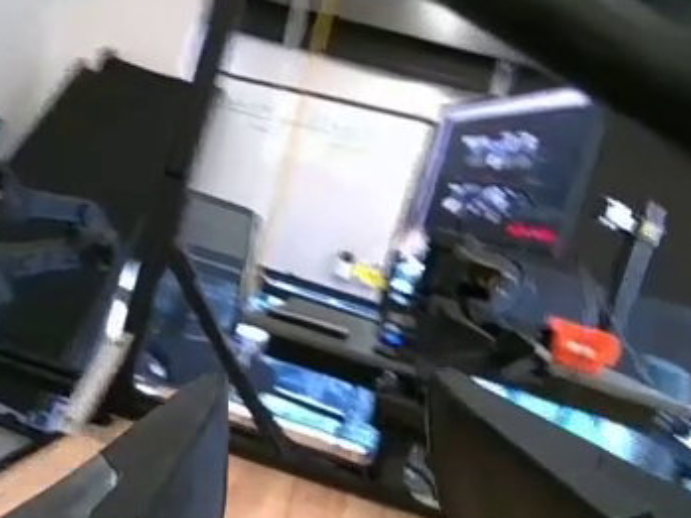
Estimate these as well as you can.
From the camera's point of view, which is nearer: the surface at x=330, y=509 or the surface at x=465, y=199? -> the surface at x=330, y=509
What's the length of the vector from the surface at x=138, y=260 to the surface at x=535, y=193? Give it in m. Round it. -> 0.8 meters
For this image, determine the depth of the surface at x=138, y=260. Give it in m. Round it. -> 0.8 meters
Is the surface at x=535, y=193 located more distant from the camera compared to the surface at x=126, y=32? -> no
